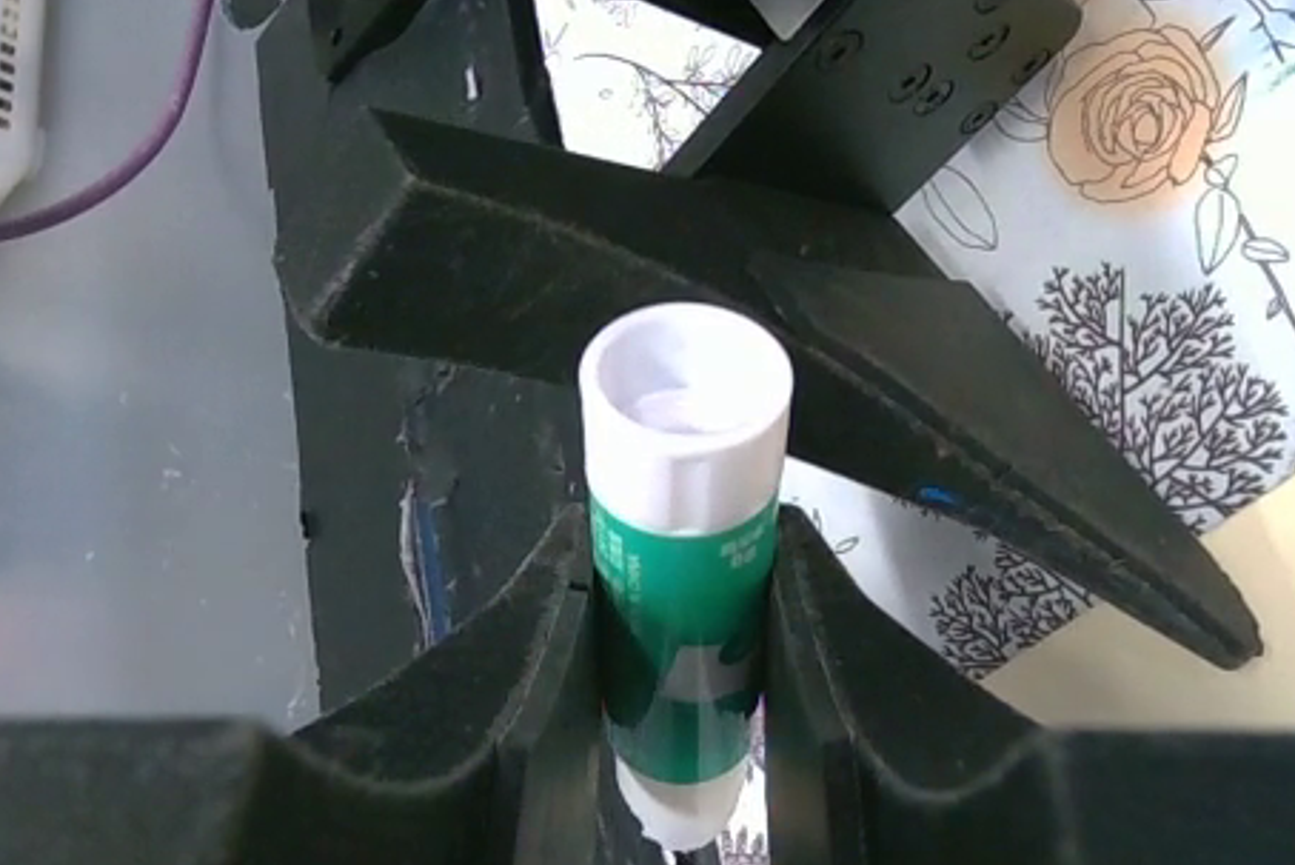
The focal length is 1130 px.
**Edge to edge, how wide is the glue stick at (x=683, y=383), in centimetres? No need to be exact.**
Looks like 2 cm.

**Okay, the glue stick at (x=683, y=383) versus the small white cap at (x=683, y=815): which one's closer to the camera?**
I'd say the glue stick.

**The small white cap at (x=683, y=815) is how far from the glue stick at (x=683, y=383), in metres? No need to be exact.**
Best guess: 0.06 m.

